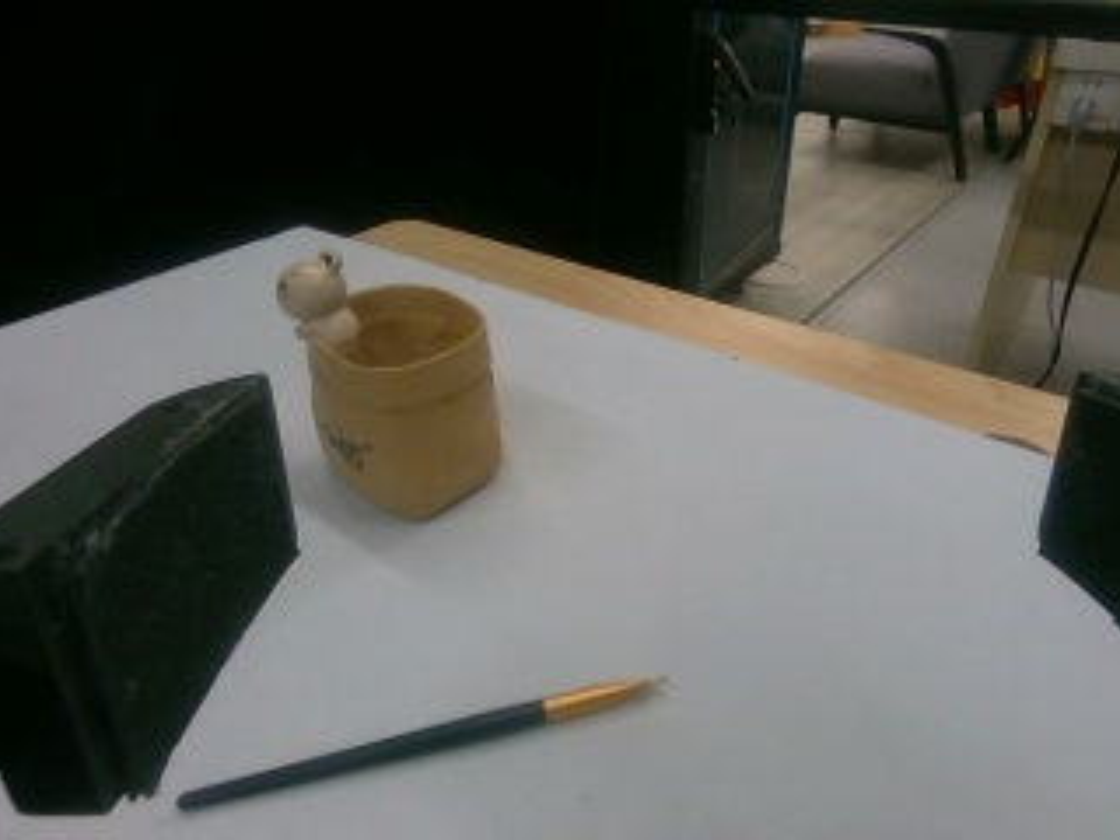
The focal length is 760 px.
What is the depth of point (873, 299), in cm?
217.8
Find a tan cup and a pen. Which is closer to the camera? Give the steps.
Tan cup: at (404, 383), depth ≈ 28.7 cm
Pen: at (526, 715), depth ≈ 24.2 cm
Compare the depths: 24.2 < 28.7
Closer: pen
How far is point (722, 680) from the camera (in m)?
0.259
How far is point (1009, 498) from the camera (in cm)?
33.7
